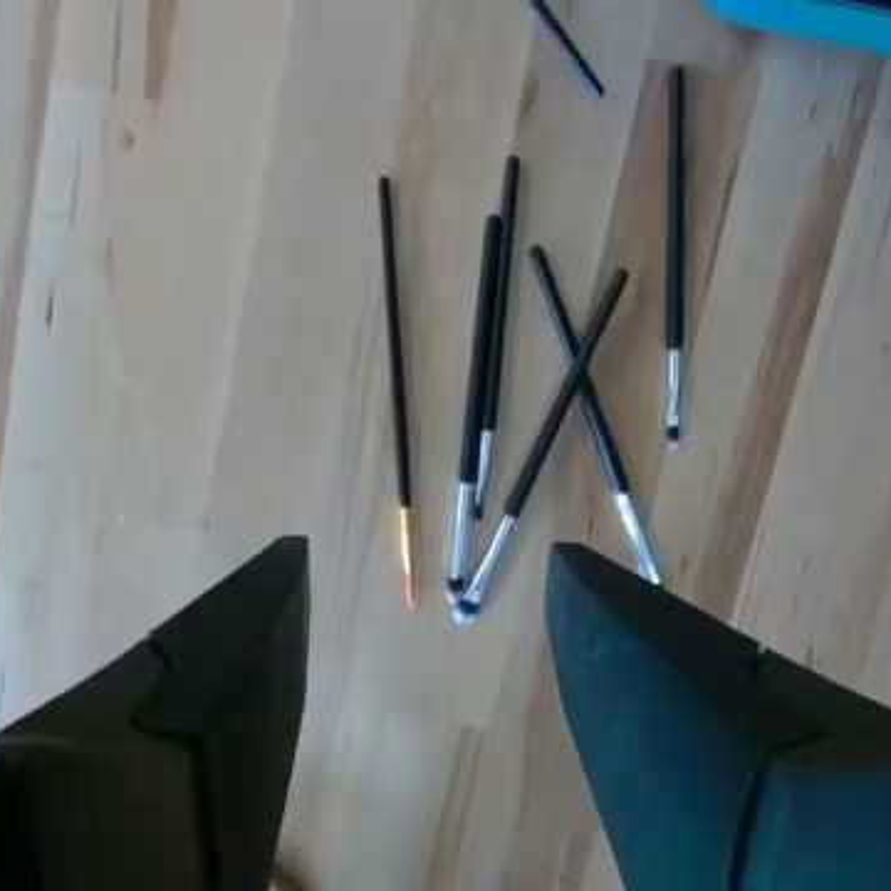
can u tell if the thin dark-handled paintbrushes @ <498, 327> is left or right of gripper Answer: Right, that's it.
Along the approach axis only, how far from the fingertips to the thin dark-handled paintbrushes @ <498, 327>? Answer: The thin dark-handled paintbrushes @ <498, 327>: 214 millimeters.
